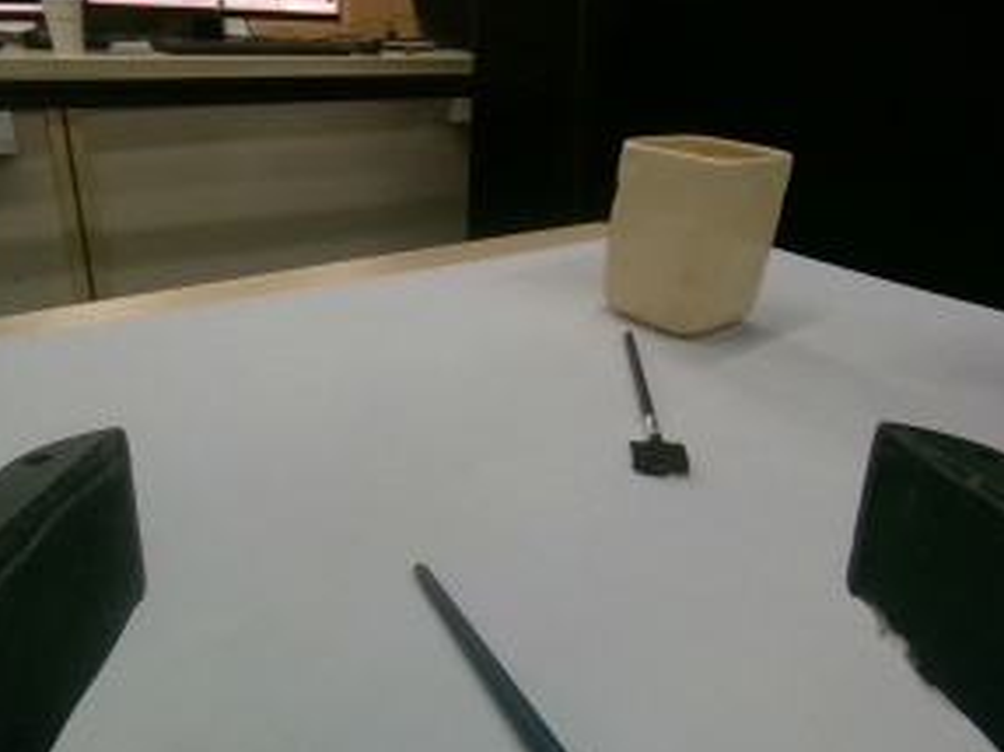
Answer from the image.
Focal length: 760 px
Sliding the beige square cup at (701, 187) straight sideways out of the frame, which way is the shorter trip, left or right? right
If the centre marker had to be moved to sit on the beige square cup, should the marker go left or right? right
